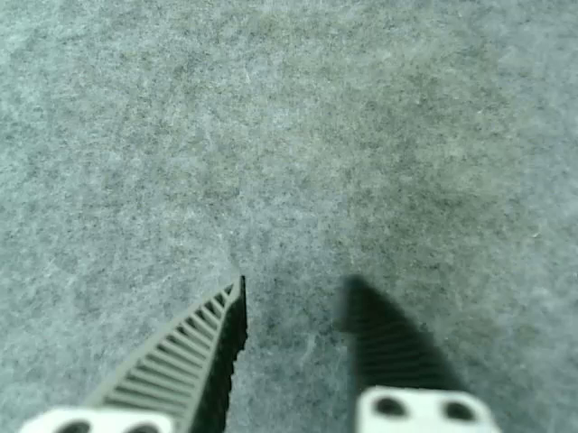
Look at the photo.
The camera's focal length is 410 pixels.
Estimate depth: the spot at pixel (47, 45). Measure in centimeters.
18.2 centimeters
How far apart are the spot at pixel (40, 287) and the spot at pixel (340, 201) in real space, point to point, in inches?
4.6 inches
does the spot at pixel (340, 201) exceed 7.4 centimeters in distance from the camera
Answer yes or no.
yes
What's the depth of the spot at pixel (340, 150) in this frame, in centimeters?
16.9 centimeters
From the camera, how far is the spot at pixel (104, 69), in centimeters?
17.9 centimeters
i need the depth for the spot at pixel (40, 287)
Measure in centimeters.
15.2 centimeters
